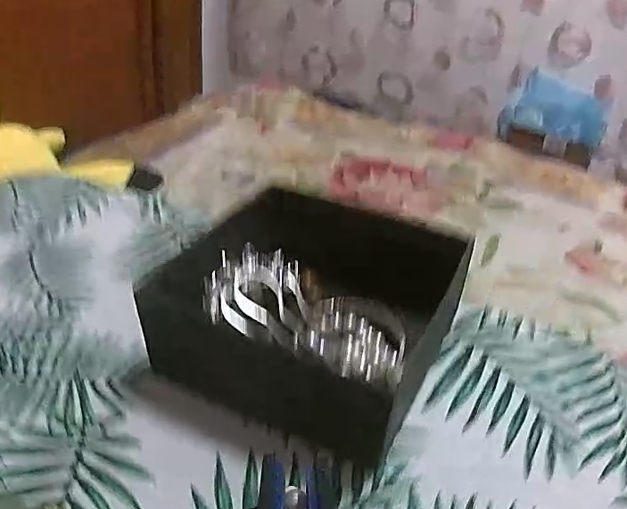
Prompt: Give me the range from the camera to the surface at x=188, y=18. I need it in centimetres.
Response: 218.9

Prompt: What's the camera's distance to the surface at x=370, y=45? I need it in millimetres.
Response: 2068

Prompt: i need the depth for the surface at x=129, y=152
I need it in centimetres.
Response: 108.8

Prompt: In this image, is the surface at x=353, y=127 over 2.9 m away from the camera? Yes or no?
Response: No.

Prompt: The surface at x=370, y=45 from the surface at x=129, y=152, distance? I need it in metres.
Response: 1.304

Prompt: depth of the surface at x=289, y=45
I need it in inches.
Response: 87.1

